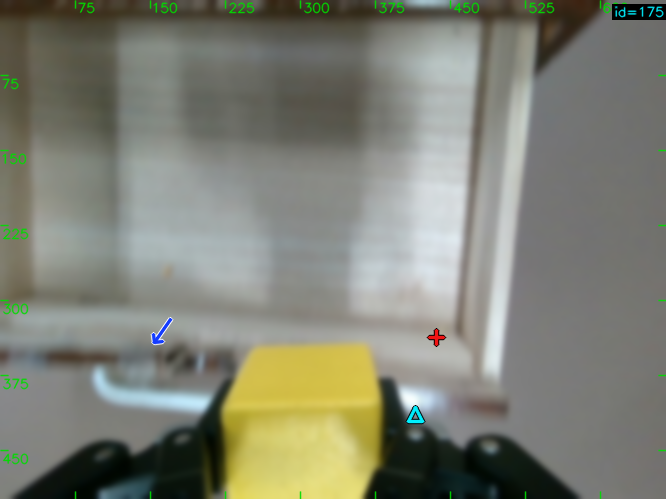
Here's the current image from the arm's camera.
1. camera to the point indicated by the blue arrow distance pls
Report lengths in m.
0.24 m
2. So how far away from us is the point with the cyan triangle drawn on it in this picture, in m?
0.21 m
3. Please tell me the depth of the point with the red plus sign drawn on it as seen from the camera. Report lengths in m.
0.26 m
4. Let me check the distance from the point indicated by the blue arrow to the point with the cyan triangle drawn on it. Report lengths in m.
0.15 m
